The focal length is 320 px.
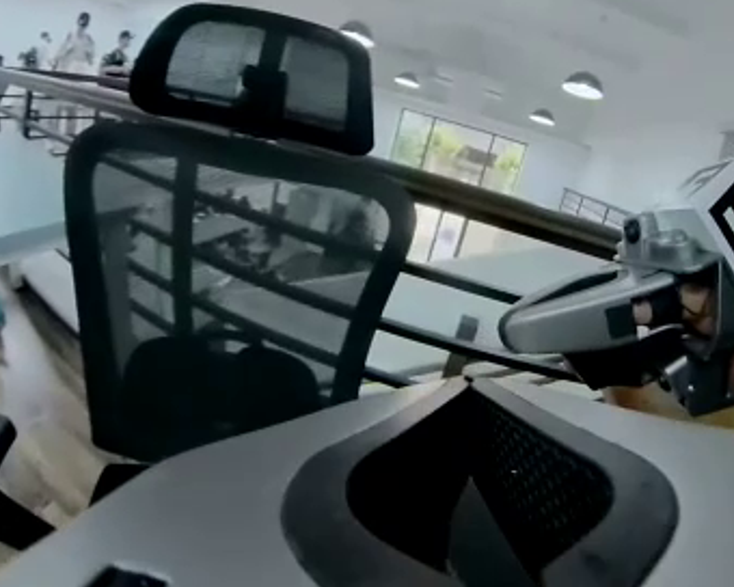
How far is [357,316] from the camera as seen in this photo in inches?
21.34

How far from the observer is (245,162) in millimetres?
470

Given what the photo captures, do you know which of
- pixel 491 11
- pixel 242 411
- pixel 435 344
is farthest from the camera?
pixel 491 11

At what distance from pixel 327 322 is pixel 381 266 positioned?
123 millimetres

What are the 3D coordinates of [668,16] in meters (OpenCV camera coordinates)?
(3.135, -2.972, 1.685)

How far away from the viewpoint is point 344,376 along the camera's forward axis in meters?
0.56

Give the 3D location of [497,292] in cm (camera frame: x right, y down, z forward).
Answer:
(32.5, 0.6, 78.3)

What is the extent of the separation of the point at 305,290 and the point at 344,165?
0.20 meters

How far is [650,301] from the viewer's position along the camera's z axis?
143mm

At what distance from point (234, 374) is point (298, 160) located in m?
0.34

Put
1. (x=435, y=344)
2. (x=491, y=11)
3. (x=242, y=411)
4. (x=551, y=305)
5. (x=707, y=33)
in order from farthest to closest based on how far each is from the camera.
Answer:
1. (x=491, y=11)
2. (x=707, y=33)
3. (x=435, y=344)
4. (x=242, y=411)
5. (x=551, y=305)

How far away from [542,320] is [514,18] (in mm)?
4962

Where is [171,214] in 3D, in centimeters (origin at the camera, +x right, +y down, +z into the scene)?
(-28.7, -10.0, 45.7)

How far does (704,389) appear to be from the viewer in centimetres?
14.0

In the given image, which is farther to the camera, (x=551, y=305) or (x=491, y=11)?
(x=491, y=11)

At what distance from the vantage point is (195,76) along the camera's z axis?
40.8 centimetres

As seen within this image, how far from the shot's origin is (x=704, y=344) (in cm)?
13.4

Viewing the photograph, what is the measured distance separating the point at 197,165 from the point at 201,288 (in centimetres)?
17.7

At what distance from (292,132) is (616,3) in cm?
430.6

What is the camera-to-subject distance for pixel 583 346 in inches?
6.57

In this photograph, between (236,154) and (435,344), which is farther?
(435,344)

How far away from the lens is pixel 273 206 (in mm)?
491

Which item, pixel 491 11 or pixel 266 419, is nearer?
pixel 266 419
